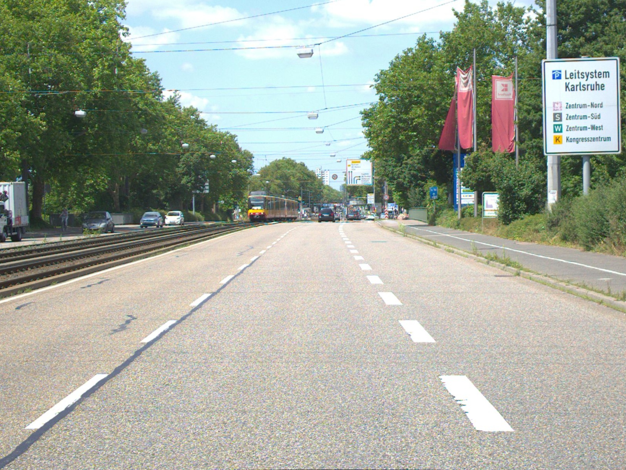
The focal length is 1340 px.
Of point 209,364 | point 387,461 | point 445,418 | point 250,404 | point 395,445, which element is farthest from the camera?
point 209,364

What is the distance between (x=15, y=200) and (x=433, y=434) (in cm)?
6446

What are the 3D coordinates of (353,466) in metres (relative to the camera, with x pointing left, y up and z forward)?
(-0.23, -1.31, 7.66)

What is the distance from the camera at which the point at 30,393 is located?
10584 millimetres

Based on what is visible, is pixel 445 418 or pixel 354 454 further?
pixel 445 418

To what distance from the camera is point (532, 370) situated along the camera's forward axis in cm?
1219

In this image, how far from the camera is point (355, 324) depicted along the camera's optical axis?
652 inches

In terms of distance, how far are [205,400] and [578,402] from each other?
287 cm

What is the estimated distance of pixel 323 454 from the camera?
801cm

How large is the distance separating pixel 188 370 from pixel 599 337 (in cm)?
517

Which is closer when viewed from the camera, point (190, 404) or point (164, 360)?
point (190, 404)

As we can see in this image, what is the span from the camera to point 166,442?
8.41m

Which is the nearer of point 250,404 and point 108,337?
point 250,404

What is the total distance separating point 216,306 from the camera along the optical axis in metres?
19.5

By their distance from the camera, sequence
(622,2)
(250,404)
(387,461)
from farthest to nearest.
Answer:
(622,2) > (250,404) > (387,461)

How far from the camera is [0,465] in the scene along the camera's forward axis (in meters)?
7.59

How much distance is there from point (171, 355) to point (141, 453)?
16.4 ft

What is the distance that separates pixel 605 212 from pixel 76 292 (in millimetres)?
19450

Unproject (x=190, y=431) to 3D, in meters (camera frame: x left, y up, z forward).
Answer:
(0.81, -1.29, 8.88)

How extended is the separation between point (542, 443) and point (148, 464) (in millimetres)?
2501

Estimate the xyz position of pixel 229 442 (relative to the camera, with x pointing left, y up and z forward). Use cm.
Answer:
(53, -131, 856)

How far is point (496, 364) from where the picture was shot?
12698mm

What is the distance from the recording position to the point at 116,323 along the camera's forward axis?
16.8 m
